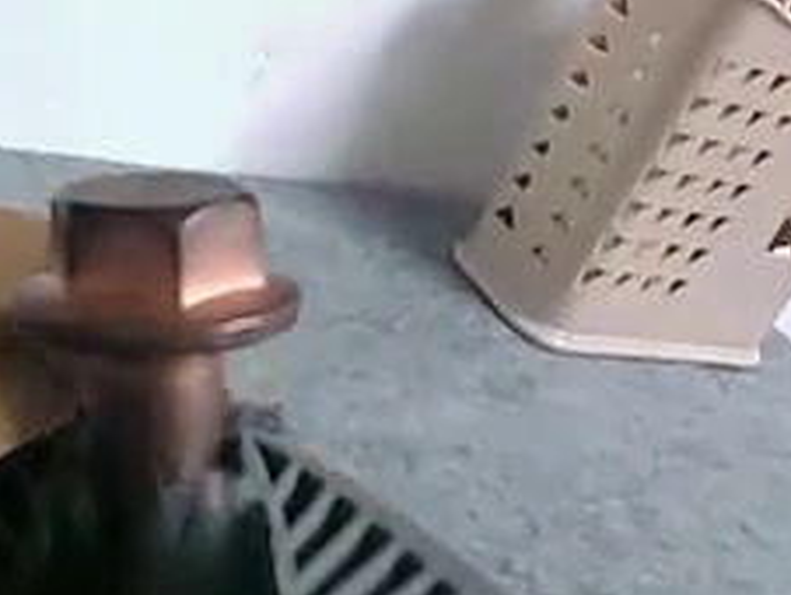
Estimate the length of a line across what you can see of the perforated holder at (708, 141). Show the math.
True size: about 15.2 cm
Edge pixels: (600, 351), (786, 11)
Size in the image = sqrt((786 - 600)^2 + (351 - 11)^2) = 388 px
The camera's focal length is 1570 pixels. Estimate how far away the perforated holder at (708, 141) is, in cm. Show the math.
Depth = focal length * true size / size in the image = 1570 * 15.2 / 388 = 61.5 cm
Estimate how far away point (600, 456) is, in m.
0.56
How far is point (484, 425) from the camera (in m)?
0.55
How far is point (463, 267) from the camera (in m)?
0.65
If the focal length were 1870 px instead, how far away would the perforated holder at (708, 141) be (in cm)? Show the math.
Depth = focal length * true size / size in the image = 1870 * 15.2 / 388 = 73.3 cm
